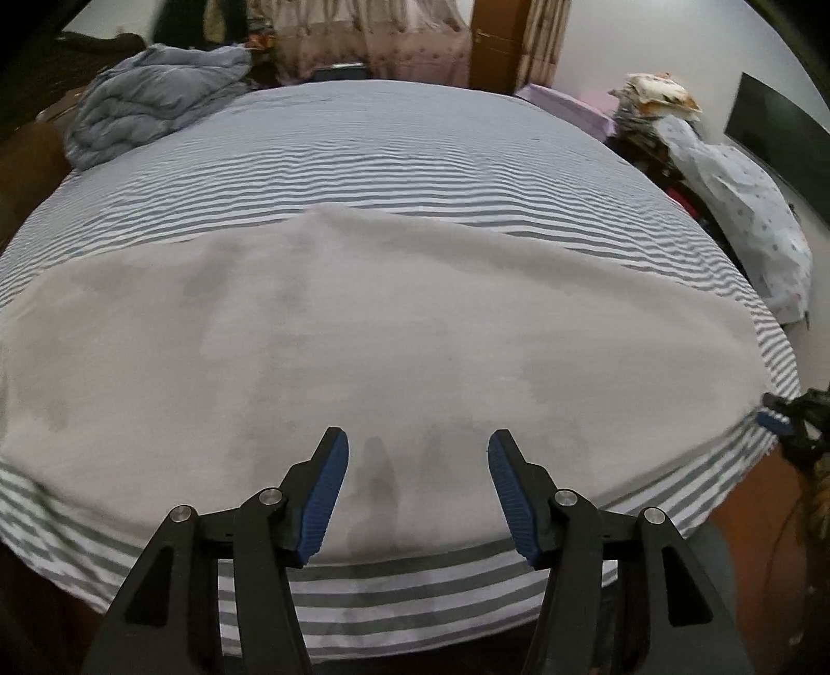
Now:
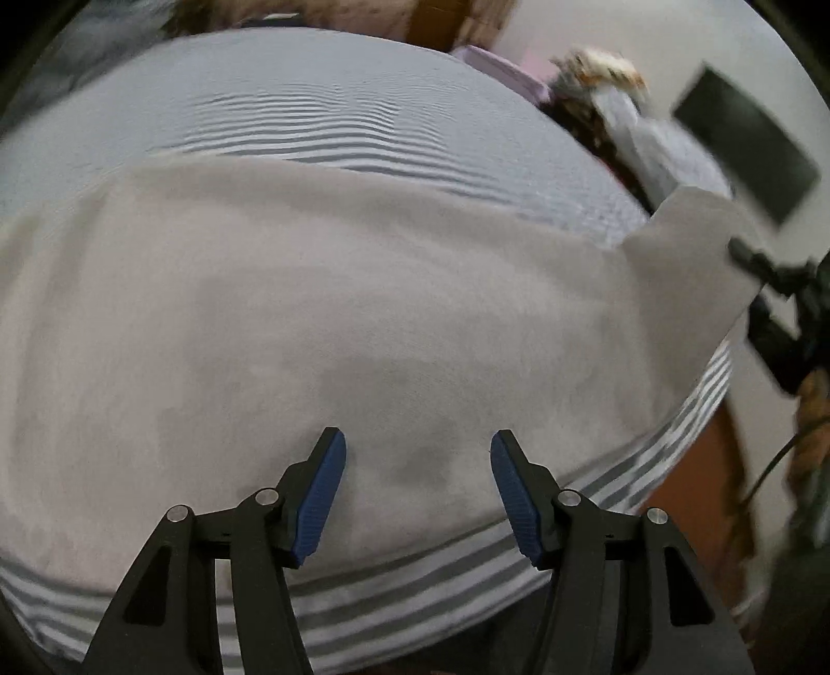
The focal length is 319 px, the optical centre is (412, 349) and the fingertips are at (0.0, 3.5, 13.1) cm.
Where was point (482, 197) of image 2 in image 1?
[603, 253]
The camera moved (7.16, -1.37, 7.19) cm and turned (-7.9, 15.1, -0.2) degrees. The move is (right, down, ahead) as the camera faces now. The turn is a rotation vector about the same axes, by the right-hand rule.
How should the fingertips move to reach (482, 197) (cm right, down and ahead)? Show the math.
In image 1: (603, 253)
Lens distortion: too large to triangulate
Depth ≈ 26.4 cm
Right of the camera ≈ 6.4 cm
Down from the camera ≈ -13.9 cm
Offset = (right, down, depth) - fingertips = (6.4, -13.9, 26.4) - (0.0, 3.5, 13.1) = (6.4, -17.4, 13.3) cm
Would the fingertips close on that exact spot? no
